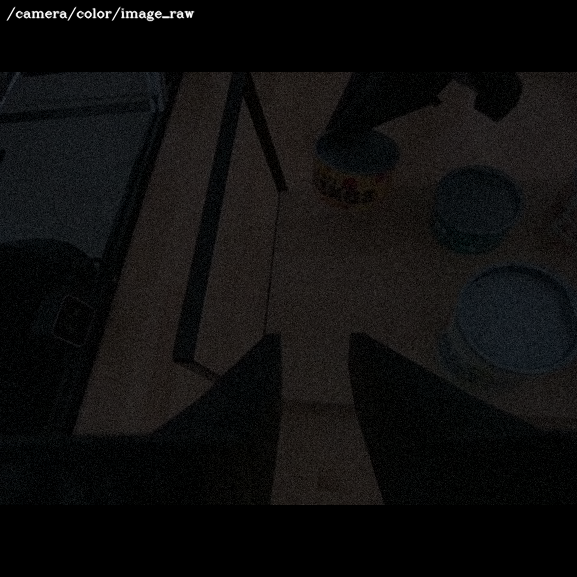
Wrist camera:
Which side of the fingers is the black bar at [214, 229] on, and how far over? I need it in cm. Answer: 4.8 cm to the left
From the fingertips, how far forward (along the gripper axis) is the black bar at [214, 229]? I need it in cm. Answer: about 11.5 cm
